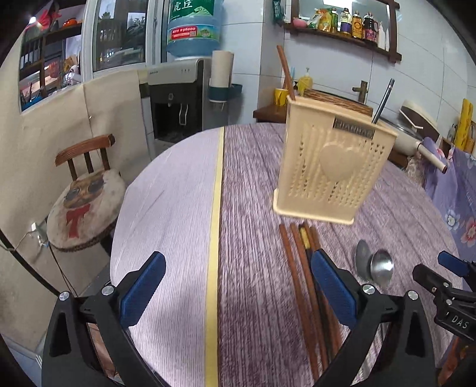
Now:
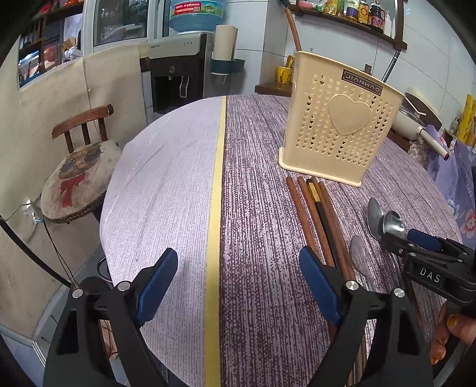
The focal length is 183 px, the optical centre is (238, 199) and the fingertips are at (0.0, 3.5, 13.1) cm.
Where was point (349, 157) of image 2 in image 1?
[340, 200]
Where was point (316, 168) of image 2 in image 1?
[308, 212]
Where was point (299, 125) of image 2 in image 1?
[291, 174]
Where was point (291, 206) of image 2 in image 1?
[282, 254]
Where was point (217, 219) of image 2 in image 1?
[214, 271]
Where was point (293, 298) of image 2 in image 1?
[280, 338]
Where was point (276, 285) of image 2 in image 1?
[265, 327]
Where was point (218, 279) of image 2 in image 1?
[216, 323]
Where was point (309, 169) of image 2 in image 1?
[302, 212]
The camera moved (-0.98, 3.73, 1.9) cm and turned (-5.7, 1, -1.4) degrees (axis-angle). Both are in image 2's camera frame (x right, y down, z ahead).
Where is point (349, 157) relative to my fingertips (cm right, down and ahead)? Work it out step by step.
Same point in image 1: (340, 200)
Lens distortion: too large to triangulate
Estimated depth: about 20.2 cm
Right of the camera: about 14.4 cm
Down from the camera: about -5.4 cm
From the fingertips = (right, down, depth) - fingertips = (14.4, -5.4, 20.2) - (0.0, 3.5, 13.1) = (14.4, -8.9, 7.1) cm
Between the fingers? no
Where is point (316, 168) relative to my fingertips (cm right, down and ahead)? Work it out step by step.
Same point in image 1: (308, 212)
Lens distortion: too large to triangulate
Estimated depth: about 22.7 cm
Right of the camera: about 10.4 cm
Down from the camera: about -4.1 cm
From the fingertips = (right, down, depth) - fingertips = (10.4, -4.1, 22.7) - (0.0, 3.5, 13.1) = (10.4, -7.6, 9.6) cm
Between the fingers? no
